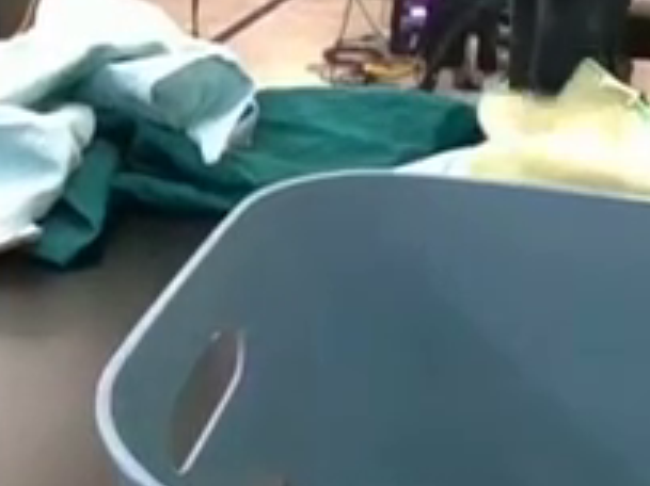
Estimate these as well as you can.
Need the camera-distance difference: the surface at x=17, y=334 minus the surface at x=235, y=257.
1. 0.196 metres
2. 0.947 metres
3. 0.089 metres
4. 0.431 metres
Answer: 1
How far is the surface at x=401, y=107 from me, looking through this camera?
1. 0.735 metres
2. 0.185 metres
3. 0.369 metres
Answer: 1
Camera-wise, the surface at x=401, y=254 or the surface at x=36, y=375, which is closer?
1. the surface at x=36, y=375
2. the surface at x=401, y=254
Answer: 2
Where along the depth axis is the surface at x=171, y=449, counting from the camera?
1. 0.232 metres
2. 0.069 metres
3. 0.126 metres
Answer: 1
Estimate the true distance between the surface at x=401, y=107 and the surface at x=36, y=375.
1. 0.187 metres
2. 0.371 metres
Answer: 2
